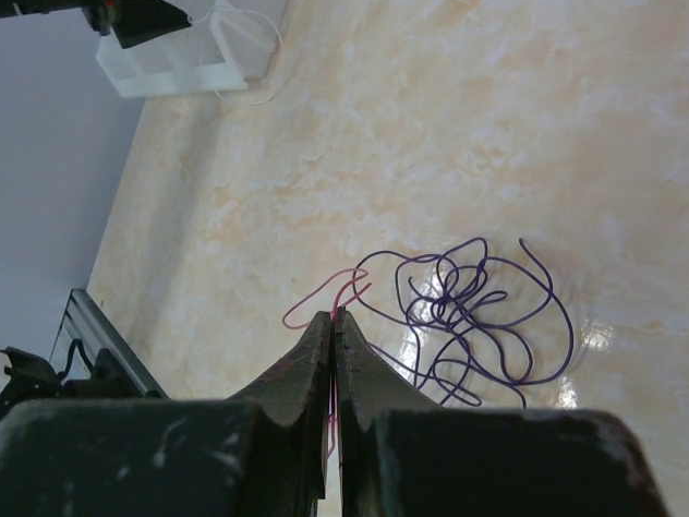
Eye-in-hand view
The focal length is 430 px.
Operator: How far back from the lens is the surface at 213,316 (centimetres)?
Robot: ~46.6 centimetres
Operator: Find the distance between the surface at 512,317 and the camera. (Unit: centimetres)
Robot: ~25.7 centimetres
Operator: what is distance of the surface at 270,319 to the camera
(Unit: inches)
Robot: ~15.9 inches
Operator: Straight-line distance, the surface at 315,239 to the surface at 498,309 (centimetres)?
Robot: ~17.6 centimetres
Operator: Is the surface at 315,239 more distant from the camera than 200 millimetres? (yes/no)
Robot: yes
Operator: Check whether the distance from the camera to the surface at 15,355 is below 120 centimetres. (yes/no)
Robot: yes
